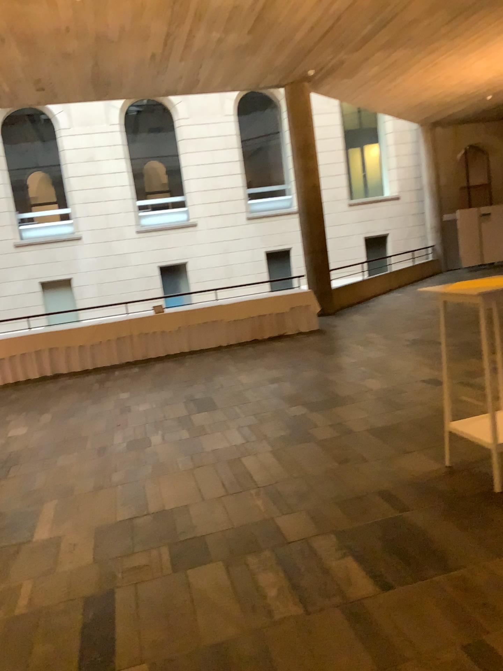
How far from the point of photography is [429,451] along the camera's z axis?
3844 millimetres

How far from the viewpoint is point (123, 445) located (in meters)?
4.87

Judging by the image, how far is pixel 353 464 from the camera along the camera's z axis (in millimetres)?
3809

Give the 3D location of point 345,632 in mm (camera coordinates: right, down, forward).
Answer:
(380, 1209, 2217)

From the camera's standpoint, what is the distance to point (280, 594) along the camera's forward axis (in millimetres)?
2506

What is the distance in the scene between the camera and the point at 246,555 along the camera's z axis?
9.38 feet

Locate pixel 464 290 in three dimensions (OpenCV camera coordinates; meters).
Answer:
(1.25, -0.22, 3.26)

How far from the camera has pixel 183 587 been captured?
2664 millimetres

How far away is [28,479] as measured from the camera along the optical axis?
4.35 meters

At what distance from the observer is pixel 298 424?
4770 millimetres

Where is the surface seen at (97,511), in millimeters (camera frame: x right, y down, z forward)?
(-1000, 1193, 3629)

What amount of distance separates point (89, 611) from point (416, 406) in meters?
3.12

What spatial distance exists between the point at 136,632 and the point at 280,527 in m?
0.98

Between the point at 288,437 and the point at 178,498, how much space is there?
3.85ft

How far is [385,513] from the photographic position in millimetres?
3086

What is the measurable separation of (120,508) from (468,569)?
84.5 inches
